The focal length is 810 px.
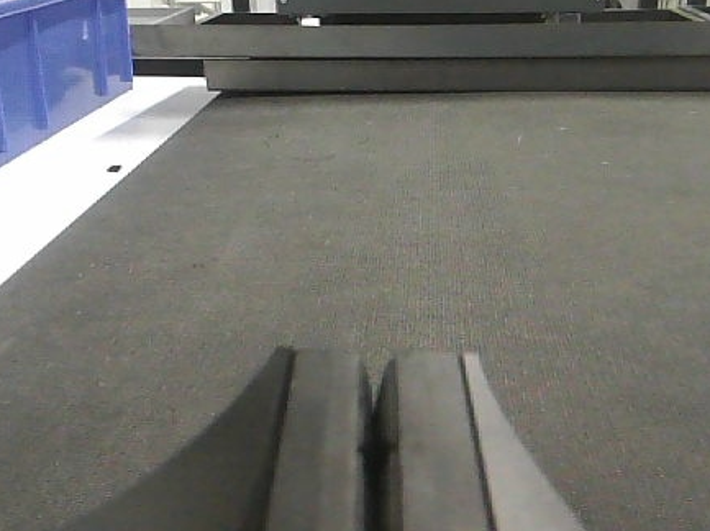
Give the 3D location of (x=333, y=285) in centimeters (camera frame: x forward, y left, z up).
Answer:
(50.8, 1.3, -1.3)

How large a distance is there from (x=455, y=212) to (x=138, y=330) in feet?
0.88

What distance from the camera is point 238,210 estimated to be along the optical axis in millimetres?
646

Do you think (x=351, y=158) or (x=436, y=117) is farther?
(x=436, y=117)

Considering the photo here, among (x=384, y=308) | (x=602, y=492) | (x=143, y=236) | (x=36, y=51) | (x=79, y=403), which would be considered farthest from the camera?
(x=36, y=51)

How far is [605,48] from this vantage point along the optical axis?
0.96 m

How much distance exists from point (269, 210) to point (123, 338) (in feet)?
0.71

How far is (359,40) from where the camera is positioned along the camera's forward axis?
3.191 ft

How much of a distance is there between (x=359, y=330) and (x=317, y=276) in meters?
0.08

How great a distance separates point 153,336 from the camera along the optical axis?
45.3cm

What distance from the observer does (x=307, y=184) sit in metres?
0.70

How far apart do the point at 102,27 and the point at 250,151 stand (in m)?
0.34

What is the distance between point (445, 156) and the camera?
761mm

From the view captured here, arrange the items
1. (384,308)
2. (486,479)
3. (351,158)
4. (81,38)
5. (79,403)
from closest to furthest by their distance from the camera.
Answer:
(486,479), (79,403), (384,308), (351,158), (81,38)

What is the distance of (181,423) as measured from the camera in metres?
0.38

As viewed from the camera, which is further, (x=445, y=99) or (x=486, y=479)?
(x=445, y=99)

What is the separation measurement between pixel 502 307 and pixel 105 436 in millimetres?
230

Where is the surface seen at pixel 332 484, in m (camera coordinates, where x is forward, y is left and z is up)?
(0.085, 0.002, -0.023)

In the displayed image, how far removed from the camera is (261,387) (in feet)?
0.35

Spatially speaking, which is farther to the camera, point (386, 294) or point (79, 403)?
point (386, 294)

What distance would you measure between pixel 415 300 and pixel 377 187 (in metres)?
0.22

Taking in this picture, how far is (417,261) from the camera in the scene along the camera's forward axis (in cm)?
54.0

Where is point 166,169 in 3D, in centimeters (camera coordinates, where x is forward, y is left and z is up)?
(77.2, 18.0, 9.2)
